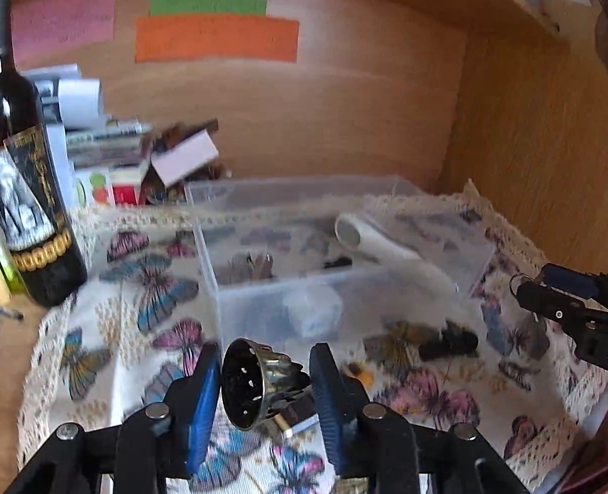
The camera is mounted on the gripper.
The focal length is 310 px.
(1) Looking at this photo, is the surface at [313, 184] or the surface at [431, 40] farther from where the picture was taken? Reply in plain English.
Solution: the surface at [431, 40]
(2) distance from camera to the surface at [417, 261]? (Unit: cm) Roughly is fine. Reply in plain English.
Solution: The surface at [417, 261] sits about 21 centimeters away.
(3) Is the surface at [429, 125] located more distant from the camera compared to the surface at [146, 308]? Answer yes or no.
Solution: yes
